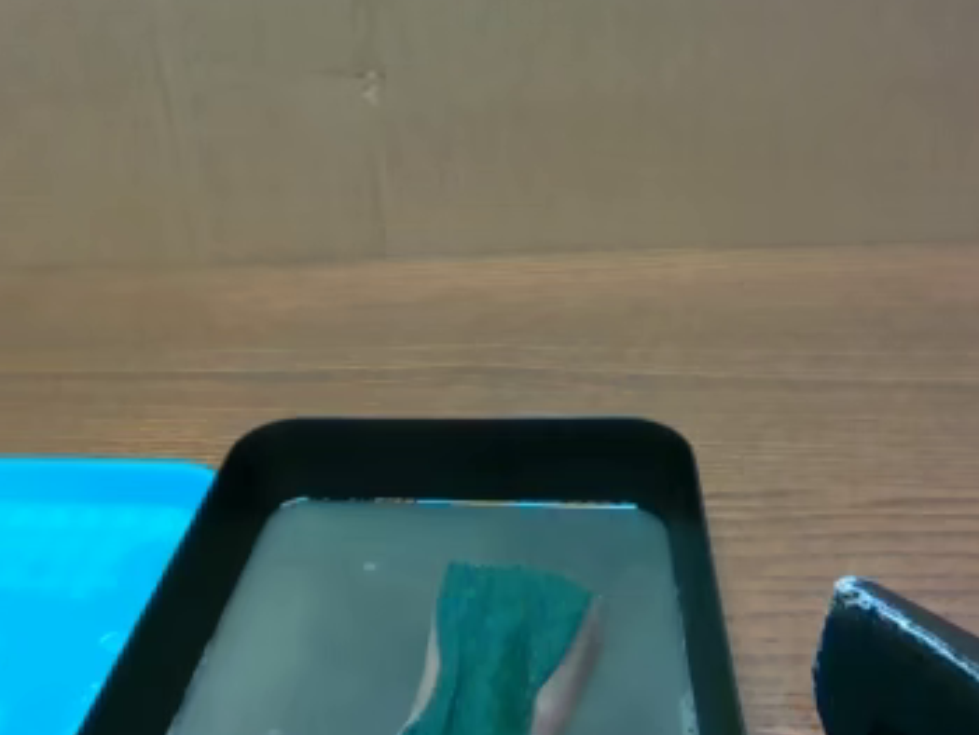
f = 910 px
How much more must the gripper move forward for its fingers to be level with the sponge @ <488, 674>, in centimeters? In the pointing direction, the distance still to close between the jaws and the sponge @ <488, 674> is 13.5 centimeters.
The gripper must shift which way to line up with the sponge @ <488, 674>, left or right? To line up with the sponge @ <488, 674>, the gripper must shift right.
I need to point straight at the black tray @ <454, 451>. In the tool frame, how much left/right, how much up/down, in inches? Aligning the claw with the black tray @ <454, 451> in the tool frame takes 1.2 inches to the right and 6.0 inches down.
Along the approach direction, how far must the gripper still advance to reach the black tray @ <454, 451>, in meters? In the gripper's forward direction, the gap from the tips to the black tray @ <454, 451> measures 0.253 meters.
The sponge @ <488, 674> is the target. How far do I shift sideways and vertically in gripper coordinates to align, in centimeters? Aligning the claw with the sponge @ <488, 674> in the gripper frame takes 3.3 centimeters to the right and 15.3 centimeters down.
